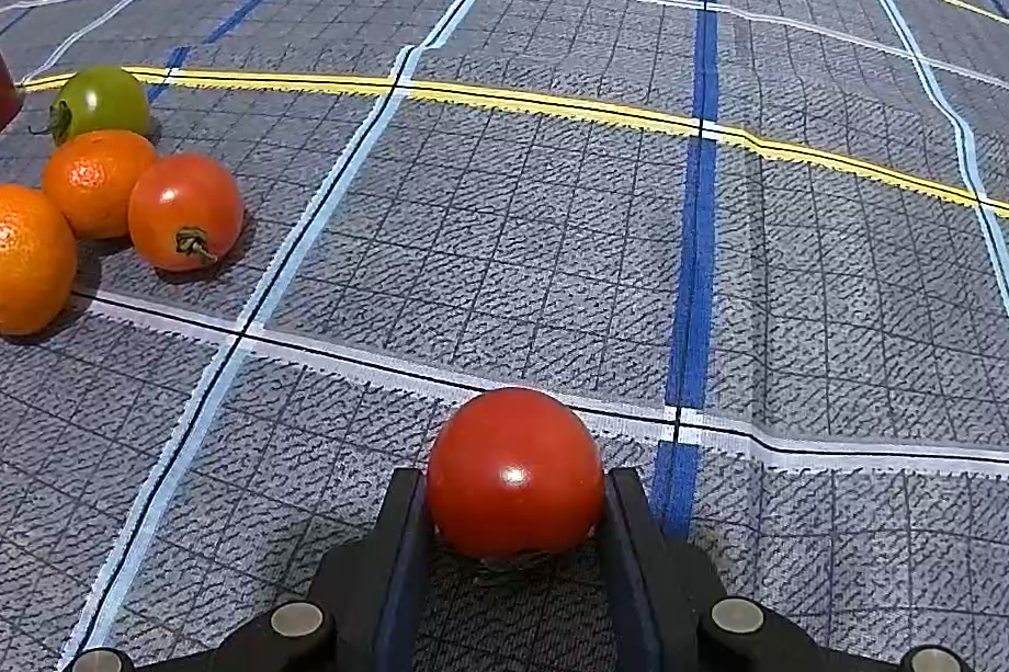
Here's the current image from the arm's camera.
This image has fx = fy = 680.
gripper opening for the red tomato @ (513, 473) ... 0.029 m.
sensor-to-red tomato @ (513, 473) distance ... 0.103 m.
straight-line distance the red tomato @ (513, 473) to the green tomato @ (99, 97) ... 0.183 m.
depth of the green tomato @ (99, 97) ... 0.181 m.
